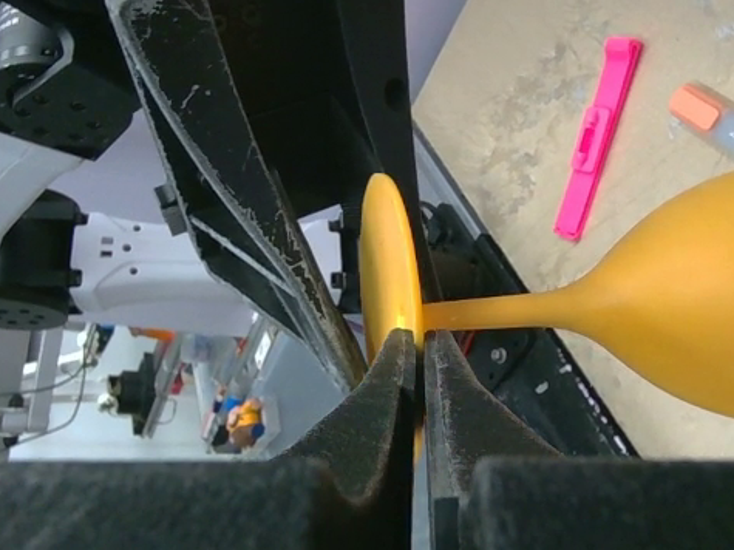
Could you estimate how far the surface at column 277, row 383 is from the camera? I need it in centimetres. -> 99.6
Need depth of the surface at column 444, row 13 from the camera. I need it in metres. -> 0.743
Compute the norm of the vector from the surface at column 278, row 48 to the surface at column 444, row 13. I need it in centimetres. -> 60.8
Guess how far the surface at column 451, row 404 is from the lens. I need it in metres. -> 0.096
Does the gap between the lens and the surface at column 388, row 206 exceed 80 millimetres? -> yes
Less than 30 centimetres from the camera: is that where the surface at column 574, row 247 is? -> no
